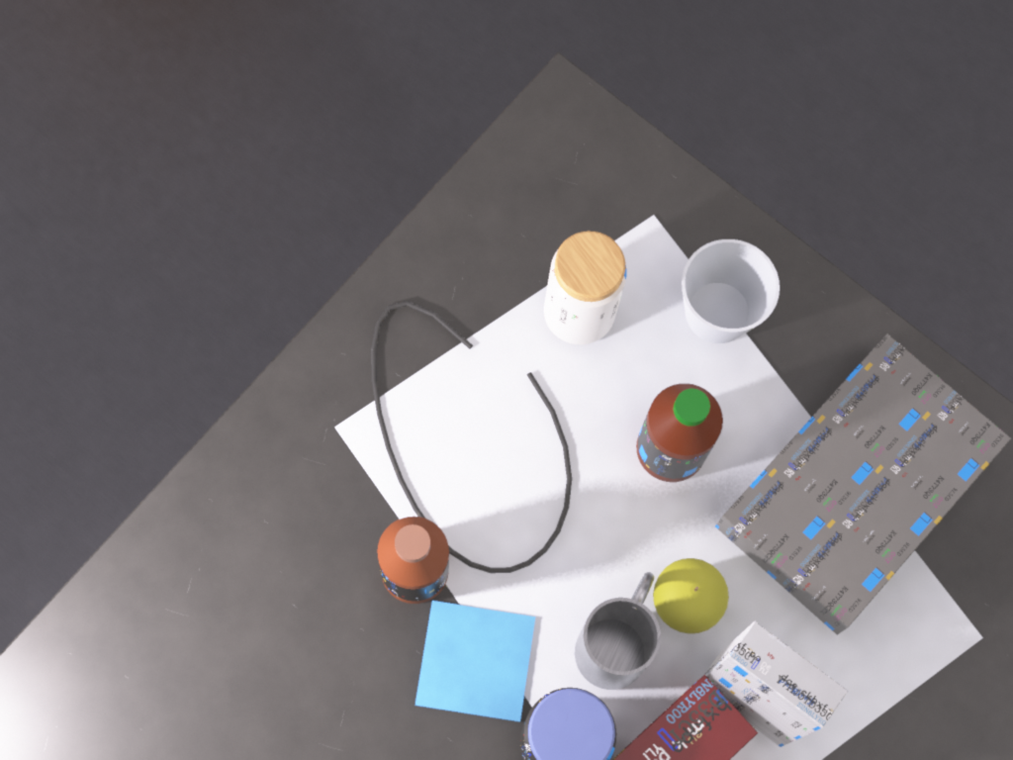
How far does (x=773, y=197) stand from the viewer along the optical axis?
9.045 ft

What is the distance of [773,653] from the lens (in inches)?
55.82

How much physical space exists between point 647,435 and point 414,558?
24.2 centimetres

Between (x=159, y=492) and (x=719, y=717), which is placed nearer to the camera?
(x=719, y=717)

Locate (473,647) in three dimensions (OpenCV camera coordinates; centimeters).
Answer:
(-3.0, 24.0, 159.3)

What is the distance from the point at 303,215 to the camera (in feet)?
8.931

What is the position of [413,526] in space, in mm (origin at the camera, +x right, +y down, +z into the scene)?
(-79, 124, 1494)

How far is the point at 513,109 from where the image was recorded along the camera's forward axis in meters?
1.751

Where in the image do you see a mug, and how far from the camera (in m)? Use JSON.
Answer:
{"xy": [618, 639], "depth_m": 1.600}

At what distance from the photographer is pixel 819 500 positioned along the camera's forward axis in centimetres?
159.7

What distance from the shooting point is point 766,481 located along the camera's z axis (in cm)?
160.0

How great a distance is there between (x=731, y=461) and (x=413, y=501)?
0.299 meters

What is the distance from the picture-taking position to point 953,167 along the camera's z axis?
2.781 m

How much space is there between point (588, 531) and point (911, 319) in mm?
1229

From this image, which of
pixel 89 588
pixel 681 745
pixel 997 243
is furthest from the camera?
pixel 997 243

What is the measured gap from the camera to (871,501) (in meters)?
1.598

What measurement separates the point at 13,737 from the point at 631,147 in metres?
0.799

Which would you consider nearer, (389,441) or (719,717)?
(719,717)
